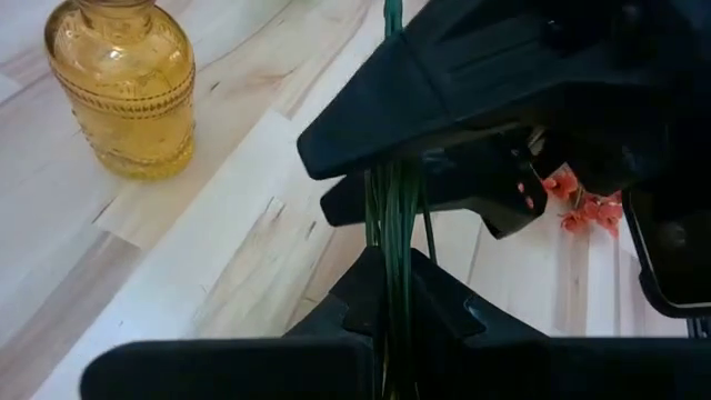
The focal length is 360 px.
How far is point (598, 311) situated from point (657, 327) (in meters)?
0.085

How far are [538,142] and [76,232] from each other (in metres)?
0.255

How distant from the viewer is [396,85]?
0.084 m

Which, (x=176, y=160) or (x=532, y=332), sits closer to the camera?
(x=532, y=332)

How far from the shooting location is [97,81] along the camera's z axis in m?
0.166

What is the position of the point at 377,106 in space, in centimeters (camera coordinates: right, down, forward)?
(0.4, -2.3, 8.4)

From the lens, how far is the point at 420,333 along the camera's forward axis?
0.079m

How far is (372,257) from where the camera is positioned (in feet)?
0.318

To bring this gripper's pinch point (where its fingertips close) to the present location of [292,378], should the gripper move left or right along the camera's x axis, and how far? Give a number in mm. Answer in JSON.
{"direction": "left", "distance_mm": 17}

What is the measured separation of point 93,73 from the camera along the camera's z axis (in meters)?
0.164

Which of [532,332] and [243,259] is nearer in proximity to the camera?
[532,332]

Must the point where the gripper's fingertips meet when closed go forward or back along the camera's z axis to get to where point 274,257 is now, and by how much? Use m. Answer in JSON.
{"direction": "forward", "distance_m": 0.145}

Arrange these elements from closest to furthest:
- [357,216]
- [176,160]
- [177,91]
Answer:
1. [357,216]
2. [177,91]
3. [176,160]

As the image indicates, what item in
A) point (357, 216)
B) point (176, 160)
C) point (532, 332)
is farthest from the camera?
point (176, 160)

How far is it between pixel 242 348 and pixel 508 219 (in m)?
0.126

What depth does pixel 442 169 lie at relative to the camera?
0.431 feet

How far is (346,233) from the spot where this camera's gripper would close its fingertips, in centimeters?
17.5

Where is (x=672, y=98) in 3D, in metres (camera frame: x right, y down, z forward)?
(0.061, -0.020, 0.069)

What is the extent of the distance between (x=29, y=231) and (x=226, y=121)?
0.465 feet

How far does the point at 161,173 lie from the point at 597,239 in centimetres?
43.2

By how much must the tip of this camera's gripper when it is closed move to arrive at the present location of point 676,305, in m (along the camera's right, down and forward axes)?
(0.096, 0.015, 0.010)

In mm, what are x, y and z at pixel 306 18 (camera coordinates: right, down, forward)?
(-55, -191, 369)

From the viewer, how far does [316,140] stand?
8.7 centimetres

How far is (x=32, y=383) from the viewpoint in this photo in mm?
181

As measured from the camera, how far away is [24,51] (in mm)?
248

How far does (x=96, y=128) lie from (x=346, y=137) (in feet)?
0.580

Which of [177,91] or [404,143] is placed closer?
[404,143]
